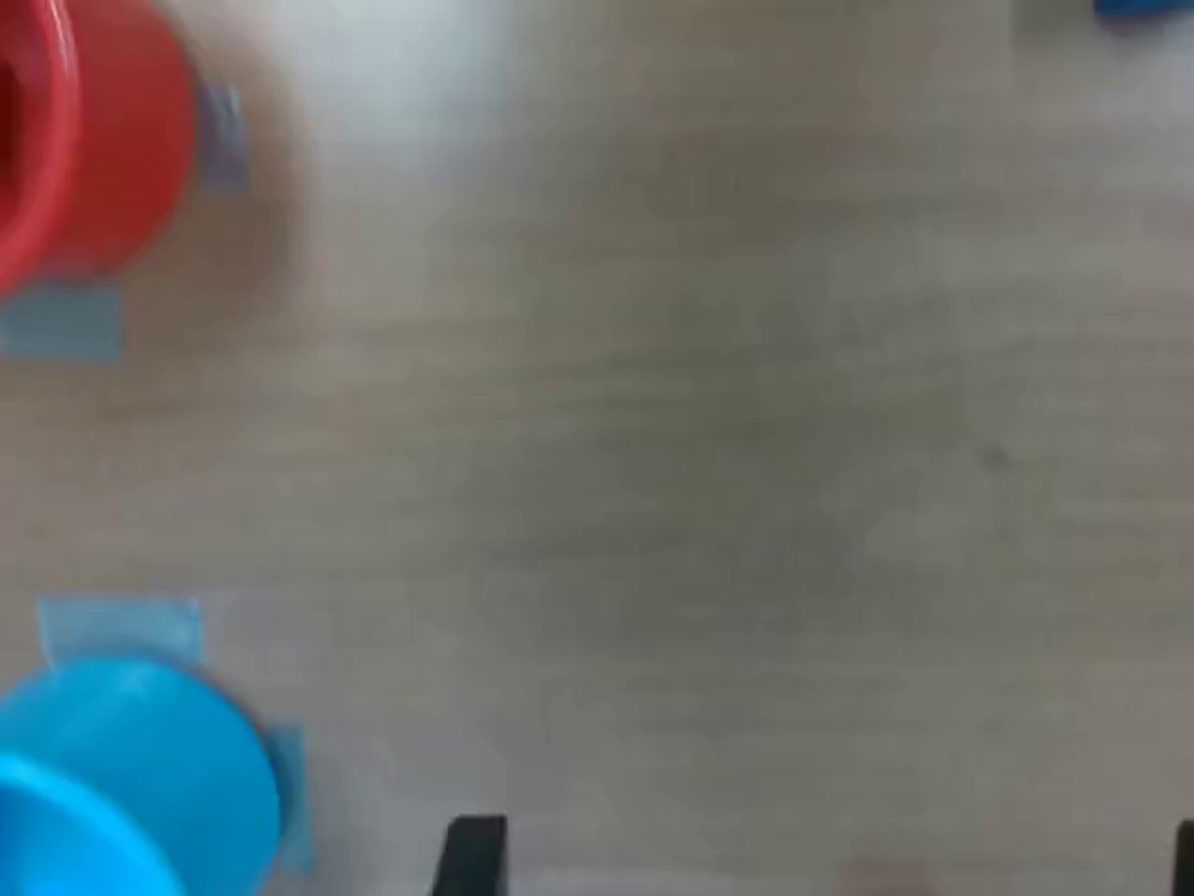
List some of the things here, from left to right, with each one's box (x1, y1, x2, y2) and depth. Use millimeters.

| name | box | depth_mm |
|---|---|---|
| blue plastic cup | [0, 657, 282, 896] | 243 |
| red plastic cup | [0, 0, 196, 302] | 209 |
| blue tape piece | [0, 284, 121, 362] | 287 |
| blue object | [0, 84, 250, 364] | 286 |
| blue tape piece | [37, 595, 203, 666] | 303 |
| blue object | [37, 595, 315, 874] | 303 |
| blue tape piece | [198, 84, 250, 194] | 275 |
| blue tape piece | [265, 724, 315, 874] | 307 |

